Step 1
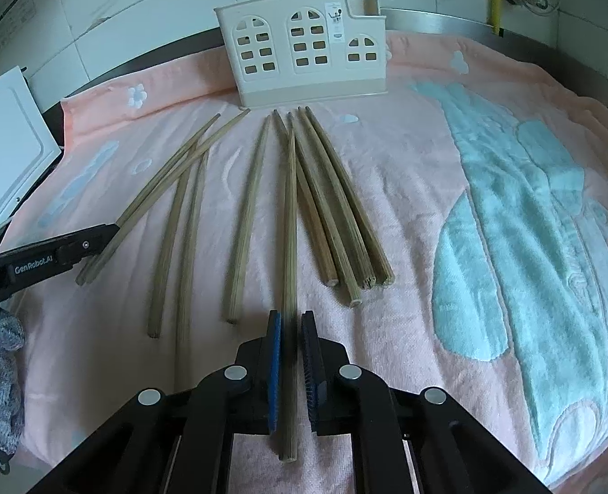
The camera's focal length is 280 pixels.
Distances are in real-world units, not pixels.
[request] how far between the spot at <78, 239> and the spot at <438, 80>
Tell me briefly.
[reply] Around 50.2 centimeters, point to point.
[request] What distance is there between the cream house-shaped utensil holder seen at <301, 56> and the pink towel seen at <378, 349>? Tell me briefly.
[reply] About 30.5 centimeters.
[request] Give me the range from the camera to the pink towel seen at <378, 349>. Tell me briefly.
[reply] Its depth is about 11.4 centimeters.
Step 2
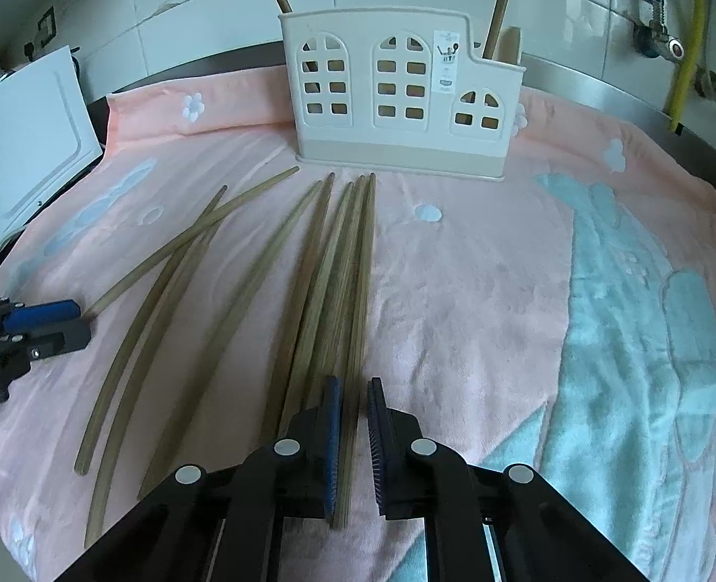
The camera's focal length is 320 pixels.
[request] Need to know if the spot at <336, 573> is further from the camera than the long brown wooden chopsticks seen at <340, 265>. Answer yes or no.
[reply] no
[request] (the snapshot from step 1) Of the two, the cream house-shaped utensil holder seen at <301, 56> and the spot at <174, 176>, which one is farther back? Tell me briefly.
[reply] Looks like the cream house-shaped utensil holder seen at <301, 56>.
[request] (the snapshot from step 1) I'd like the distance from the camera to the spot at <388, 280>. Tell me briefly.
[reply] About 13.3 centimeters.
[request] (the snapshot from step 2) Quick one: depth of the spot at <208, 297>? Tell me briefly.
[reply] Close to 16.6 centimeters.
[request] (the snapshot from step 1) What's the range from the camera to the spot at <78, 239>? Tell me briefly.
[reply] 14.5 centimeters or so.
